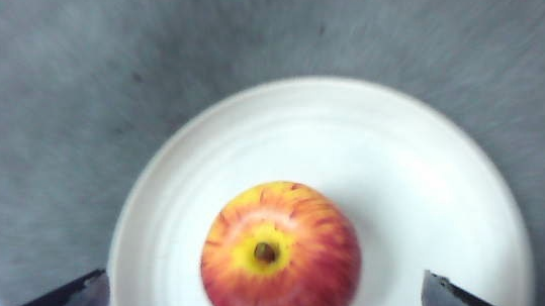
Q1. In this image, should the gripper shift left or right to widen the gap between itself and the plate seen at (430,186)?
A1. left

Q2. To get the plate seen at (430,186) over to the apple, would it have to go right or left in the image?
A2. left

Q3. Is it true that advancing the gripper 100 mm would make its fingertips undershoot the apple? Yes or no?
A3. no

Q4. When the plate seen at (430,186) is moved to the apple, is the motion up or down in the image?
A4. down

